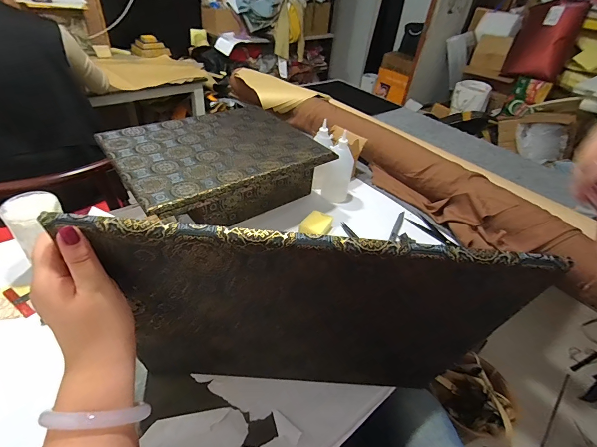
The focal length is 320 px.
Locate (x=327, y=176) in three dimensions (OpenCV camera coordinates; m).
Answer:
(0.080, -0.131, 0.902)

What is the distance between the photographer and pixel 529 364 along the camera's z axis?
1398mm

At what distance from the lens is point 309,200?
0.945 metres

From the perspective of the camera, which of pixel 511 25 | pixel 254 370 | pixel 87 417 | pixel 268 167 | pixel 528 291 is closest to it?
pixel 87 417

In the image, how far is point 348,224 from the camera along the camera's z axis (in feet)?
2.729

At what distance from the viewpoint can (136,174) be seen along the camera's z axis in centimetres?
63.2

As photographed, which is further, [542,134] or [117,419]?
[542,134]

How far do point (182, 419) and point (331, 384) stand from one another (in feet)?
0.751

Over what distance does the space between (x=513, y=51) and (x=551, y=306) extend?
1786mm

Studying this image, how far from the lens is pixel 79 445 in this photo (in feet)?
0.837

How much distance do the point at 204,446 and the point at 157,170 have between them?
19.19 inches

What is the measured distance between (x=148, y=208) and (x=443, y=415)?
719mm

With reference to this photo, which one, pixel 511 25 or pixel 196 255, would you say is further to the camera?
pixel 511 25

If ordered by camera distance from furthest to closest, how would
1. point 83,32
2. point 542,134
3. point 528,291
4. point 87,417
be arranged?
1. point 542,134
2. point 83,32
3. point 528,291
4. point 87,417

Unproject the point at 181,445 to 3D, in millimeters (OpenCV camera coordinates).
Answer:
(-158, 301, 439)

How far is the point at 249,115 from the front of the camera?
35.59 inches

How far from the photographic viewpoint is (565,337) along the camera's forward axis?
4.391ft

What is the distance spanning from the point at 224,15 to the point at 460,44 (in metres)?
1.619

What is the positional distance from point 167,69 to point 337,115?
1.074 m

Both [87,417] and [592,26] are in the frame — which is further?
[592,26]

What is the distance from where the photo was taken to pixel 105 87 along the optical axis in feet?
4.287

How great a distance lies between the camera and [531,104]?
2.002 m

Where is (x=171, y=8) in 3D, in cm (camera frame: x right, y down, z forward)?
(-75.4, -127.9, 192.2)
